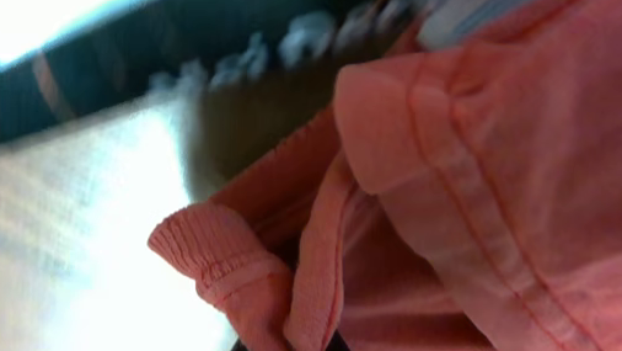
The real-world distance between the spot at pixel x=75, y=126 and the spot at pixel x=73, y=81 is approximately 0.4 inches.
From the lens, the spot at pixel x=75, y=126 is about 3.6 inches away.
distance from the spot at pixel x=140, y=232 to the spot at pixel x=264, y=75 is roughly 2.0 inches
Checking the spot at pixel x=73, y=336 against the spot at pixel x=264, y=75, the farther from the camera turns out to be the spot at pixel x=73, y=336.
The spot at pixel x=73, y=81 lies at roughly 3.4 inches from the camera.
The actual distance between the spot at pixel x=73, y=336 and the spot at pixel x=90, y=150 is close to 2.3 inches.
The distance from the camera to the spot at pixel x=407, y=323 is 4.4 inches.
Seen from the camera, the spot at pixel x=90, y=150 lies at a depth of 3.7 inches.
